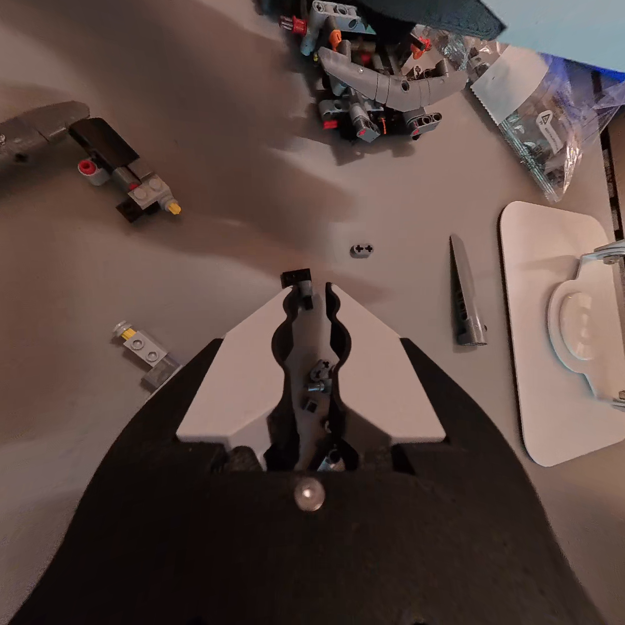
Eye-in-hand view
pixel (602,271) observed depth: 0.27 m
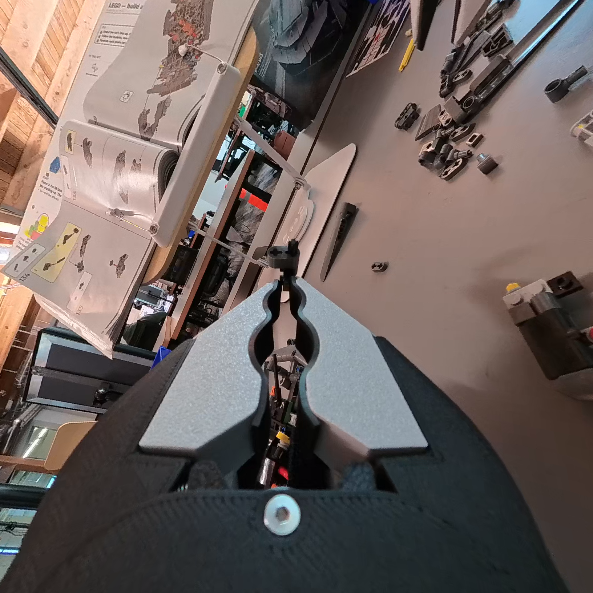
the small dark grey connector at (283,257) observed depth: 0.14 m
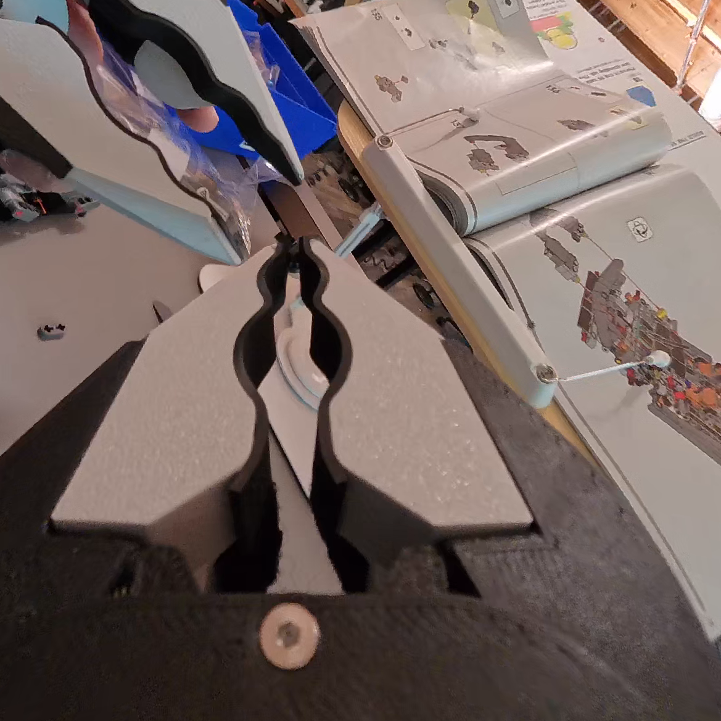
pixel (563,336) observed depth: 0.33 m
